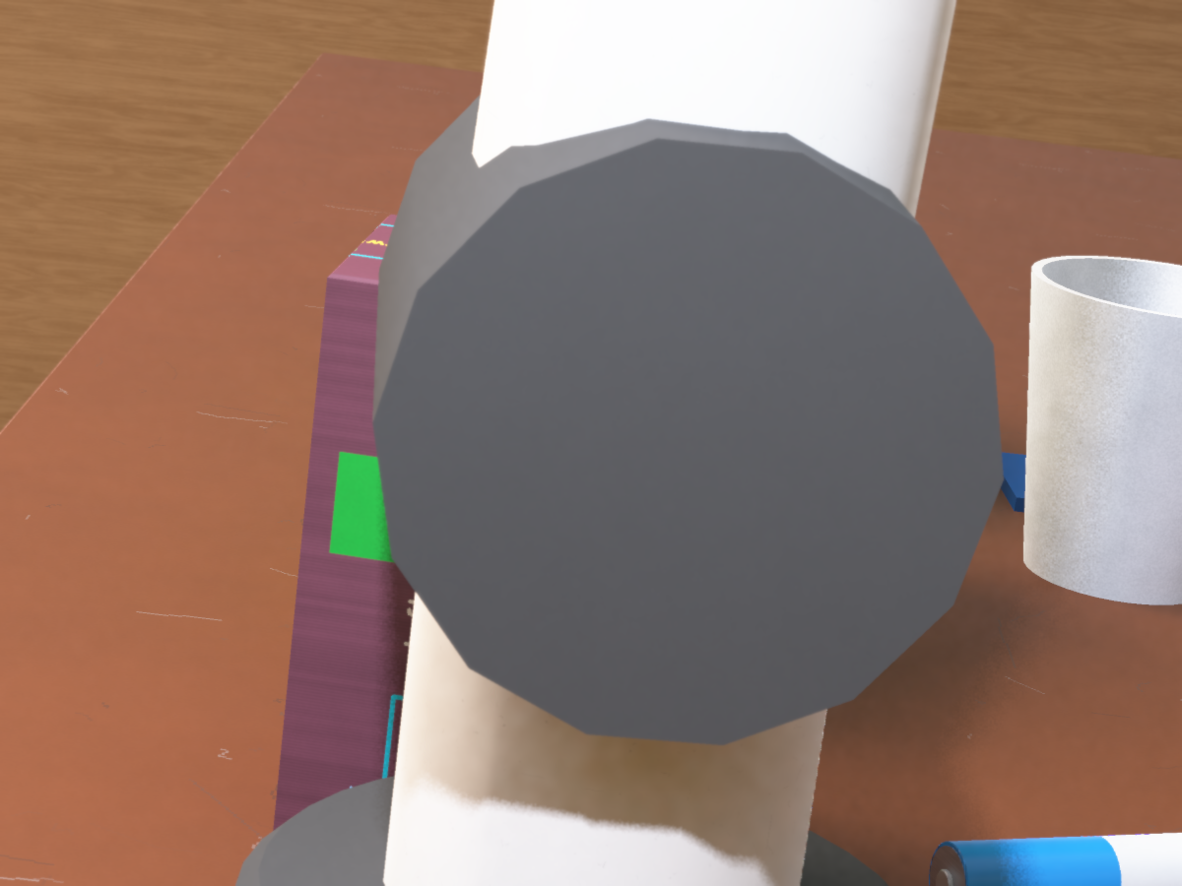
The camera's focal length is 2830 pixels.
### closest to cam between pixel (x=1096, y=293) and pixel (x=625, y=482)?
pixel (x=625, y=482)

### Which is closer: pixel (x=967, y=101), pixel (x=598, y=41)?
pixel (x=598, y=41)

### What's the z-distance of pixel (x=477, y=859) from the camera? (in inches) Roughly is fine. Don't use digits.
nineteen inches

### What depth would a depth sensor at the camera report for pixel (x=810, y=272)? (in inches) Roughly is fine. Don't use digits.
seventeen inches

### 8 inches — is pixel (x=610, y=622) closer than that to the camera? (yes/no)
no

